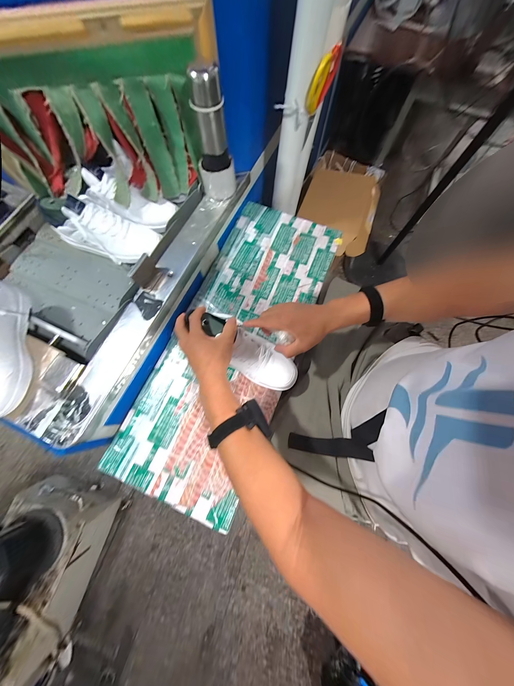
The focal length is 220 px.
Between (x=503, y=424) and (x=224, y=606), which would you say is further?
(x=224, y=606)

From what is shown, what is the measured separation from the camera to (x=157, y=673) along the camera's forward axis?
2.882 feet

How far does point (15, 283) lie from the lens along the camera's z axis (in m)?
0.59

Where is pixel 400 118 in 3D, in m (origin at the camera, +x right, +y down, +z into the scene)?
(0.733, -1.149, 1.107)

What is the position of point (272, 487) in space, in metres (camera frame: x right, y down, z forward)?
(0.019, 0.179, 0.268)

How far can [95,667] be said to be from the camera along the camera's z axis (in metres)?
0.88

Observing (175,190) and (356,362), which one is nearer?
(356,362)

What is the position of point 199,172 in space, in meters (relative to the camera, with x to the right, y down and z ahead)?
(-0.151, -0.452, 0.573)

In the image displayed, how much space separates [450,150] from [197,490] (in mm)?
2265

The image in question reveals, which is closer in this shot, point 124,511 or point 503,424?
point 503,424

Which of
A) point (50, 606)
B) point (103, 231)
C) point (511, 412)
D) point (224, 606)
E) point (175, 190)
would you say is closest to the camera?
point (511, 412)

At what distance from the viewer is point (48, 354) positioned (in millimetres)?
473

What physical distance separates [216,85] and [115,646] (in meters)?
1.87

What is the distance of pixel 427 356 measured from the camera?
374 millimetres

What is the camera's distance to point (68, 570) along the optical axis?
0.79 metres

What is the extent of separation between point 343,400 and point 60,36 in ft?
2.85

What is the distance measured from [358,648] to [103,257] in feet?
2.71

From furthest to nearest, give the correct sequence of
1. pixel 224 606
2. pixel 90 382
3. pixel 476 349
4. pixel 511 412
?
pixel 224 606, pixel 90 382, pixel 476 349, pixel 511 412

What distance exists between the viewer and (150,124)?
0.50 meters

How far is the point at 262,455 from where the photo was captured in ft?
0.97

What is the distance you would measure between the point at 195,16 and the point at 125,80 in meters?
0.17

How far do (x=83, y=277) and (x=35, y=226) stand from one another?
0.719ft

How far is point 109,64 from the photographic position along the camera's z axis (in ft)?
1.36
